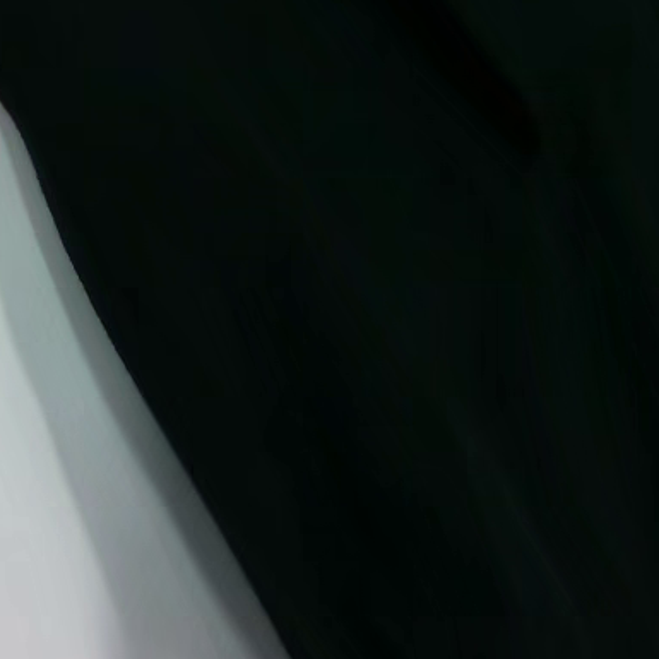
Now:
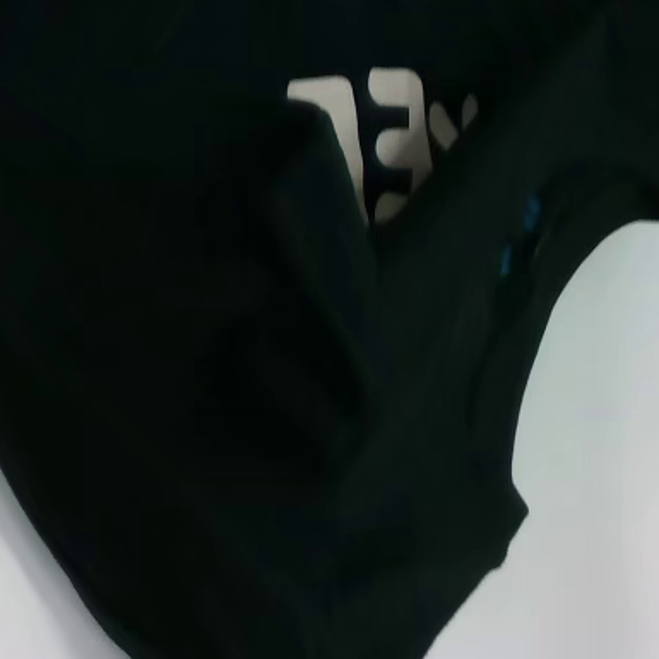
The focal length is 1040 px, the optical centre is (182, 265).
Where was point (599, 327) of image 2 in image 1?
out of view
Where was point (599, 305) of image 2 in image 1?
out of view
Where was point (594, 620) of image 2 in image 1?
out of view
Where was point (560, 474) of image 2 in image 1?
out of view
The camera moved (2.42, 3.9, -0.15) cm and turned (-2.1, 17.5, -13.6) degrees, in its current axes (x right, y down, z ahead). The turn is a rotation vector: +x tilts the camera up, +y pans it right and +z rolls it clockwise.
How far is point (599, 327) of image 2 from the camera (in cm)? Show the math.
Same point in image 1: out of view, so can't triangulate
Depth by eye: about 44.7 cm
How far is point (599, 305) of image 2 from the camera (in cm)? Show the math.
Same point in image 1: out of view, so can't triangulate
Depth by eye: about 44.8 cm
